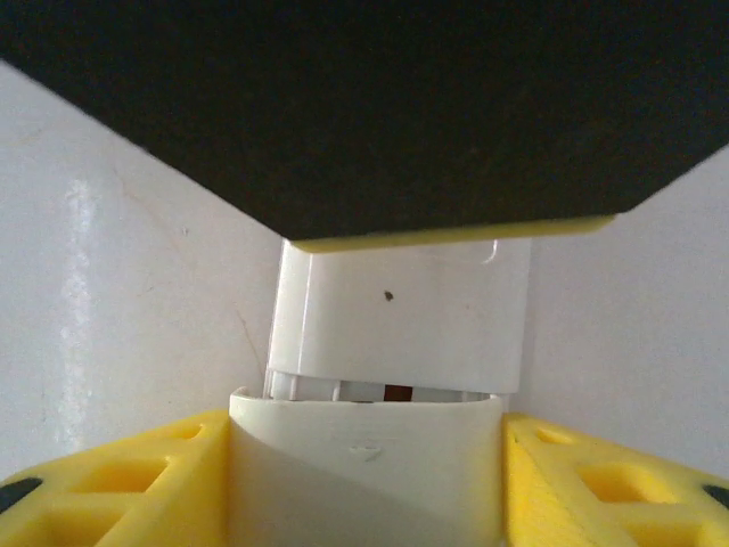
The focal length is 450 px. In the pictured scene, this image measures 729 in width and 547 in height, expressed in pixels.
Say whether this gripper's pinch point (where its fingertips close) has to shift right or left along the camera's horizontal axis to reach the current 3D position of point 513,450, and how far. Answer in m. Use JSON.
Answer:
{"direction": "right", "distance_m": 0.027}

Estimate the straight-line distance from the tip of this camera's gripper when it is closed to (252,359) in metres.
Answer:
0.032

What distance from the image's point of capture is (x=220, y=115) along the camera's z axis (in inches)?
1.22

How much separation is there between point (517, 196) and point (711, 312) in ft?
0.338

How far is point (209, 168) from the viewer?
0.121 feet

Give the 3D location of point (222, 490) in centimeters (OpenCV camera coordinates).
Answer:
(-2.6, 4.1, 8.4)

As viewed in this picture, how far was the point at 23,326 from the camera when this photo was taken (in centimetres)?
10.2

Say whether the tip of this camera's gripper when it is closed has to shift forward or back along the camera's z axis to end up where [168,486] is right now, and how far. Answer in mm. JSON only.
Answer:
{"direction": "back", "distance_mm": 31}

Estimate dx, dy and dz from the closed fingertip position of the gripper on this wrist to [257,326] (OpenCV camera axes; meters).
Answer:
(-0.026, -0.021, 0.011)

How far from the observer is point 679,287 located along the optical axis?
0.365ft

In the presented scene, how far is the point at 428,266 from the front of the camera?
0.089 metres

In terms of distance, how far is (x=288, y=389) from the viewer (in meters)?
0.084

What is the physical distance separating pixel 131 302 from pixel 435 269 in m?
0.070

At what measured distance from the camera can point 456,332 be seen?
0.088m

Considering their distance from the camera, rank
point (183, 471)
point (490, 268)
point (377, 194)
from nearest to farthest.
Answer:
point (377, 194) → point (183, 471) → point (490, 268)

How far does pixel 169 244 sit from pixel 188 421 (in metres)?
0.043

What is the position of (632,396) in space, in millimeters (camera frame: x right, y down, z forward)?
(66, 30, 108)

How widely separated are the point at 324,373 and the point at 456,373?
2.6 centimetres

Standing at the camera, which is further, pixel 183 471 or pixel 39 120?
pixel 39 120

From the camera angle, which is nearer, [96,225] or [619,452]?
[619,452]

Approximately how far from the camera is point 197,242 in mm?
105

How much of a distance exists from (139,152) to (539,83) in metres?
0.103

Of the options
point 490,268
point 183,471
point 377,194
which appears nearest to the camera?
point 377,194

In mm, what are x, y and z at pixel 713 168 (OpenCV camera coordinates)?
(91, -27, 114)

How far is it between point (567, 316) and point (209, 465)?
8.6 cm

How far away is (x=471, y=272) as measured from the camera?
0.298 ft
